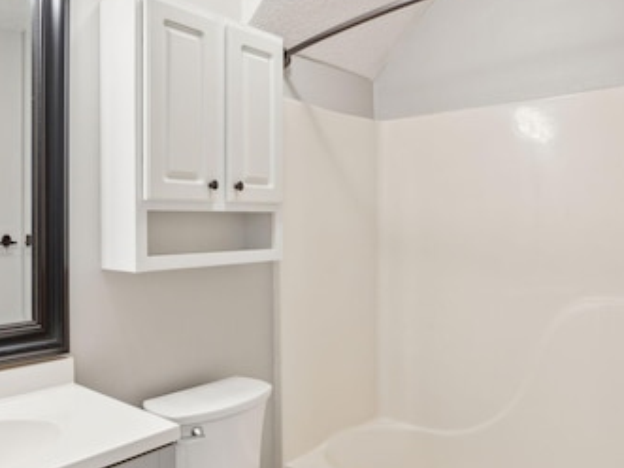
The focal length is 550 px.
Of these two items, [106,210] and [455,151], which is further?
[455,151]

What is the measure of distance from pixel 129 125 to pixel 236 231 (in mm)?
674

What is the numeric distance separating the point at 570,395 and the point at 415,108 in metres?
1.35

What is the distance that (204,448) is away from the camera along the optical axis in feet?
5.22

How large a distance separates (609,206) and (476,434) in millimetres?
1042

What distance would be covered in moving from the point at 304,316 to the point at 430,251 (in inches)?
26.7

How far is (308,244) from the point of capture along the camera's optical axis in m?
2.26

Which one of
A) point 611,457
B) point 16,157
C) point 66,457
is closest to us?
point 66,457

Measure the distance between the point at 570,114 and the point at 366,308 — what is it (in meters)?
1.14

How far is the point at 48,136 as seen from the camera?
1.40m

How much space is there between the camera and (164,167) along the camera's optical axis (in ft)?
4.93

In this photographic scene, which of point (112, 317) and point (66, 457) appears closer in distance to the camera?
point (66, 457)

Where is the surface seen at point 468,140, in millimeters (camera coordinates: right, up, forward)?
(647, 397, 2420)

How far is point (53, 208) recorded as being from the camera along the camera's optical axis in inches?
55.5

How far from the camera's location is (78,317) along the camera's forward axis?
1.50m

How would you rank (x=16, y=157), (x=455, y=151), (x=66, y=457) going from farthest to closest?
(x=455, y=151), (x=16, y=157), (x=66, y=457)

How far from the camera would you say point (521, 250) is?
7.62ft

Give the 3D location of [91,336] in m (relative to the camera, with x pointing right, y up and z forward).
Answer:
(-0.64, -0.29, 1.53)

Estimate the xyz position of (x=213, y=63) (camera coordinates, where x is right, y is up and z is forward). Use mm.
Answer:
(-303, 518, 1645)

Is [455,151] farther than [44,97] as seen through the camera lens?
Yes

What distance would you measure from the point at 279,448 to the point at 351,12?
1.76 m

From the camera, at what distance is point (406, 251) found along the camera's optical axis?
8.56ft

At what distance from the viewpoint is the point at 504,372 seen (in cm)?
235
